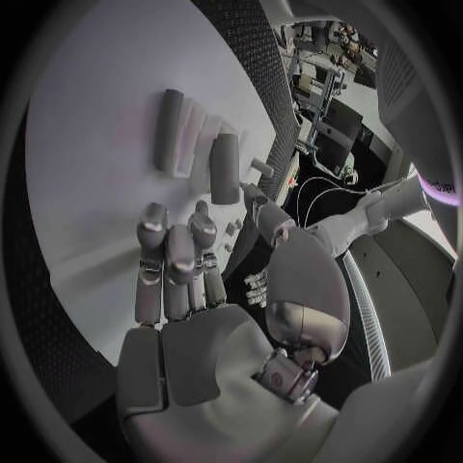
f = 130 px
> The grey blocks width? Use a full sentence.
The breadth of the grey blocks is about 0.030 m.
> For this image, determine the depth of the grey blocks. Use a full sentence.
Along the camera's viewing axis, the grey blocks is 0.123 m out.
